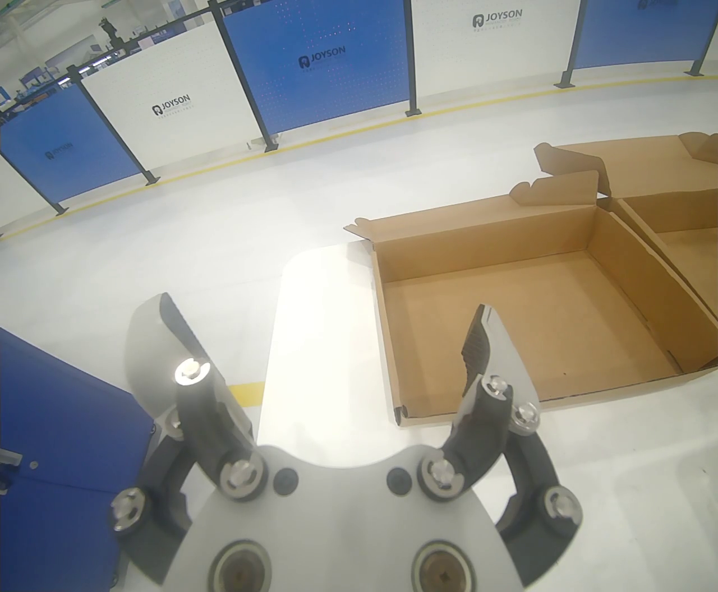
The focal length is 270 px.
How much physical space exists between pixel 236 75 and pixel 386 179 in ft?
6.297

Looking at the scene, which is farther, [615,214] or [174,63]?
[174,63]

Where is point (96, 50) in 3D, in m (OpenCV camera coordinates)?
(-2.430, -2.360, 2.252)

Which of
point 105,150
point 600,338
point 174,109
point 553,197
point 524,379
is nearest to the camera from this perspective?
point 524,379

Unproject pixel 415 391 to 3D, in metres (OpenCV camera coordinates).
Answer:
(0.077, 0.109, 0.304)

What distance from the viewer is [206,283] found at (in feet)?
5.610

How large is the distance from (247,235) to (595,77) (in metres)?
3.800

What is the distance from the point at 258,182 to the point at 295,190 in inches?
20.68

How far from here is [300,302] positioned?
0.433 metres

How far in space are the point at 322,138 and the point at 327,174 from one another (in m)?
0.856

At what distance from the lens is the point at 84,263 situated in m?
2.238

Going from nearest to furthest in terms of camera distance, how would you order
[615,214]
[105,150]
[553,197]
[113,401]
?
[615,214], [553,197], [113,401], [105,150]

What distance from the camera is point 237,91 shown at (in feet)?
8.514

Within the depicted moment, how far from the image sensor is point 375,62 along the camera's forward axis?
2.401 meters

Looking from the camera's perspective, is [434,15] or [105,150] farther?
[105,150]

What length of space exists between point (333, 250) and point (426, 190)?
156.7cm

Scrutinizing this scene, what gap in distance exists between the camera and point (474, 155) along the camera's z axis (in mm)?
1984

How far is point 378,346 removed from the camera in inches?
14.16

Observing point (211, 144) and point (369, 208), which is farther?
point (211, 144)

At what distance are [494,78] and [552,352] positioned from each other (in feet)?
10.933

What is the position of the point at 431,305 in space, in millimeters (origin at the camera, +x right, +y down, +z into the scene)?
(115, 13, 374)

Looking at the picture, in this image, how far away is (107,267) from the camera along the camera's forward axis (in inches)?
82.78

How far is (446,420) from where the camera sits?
255 mm
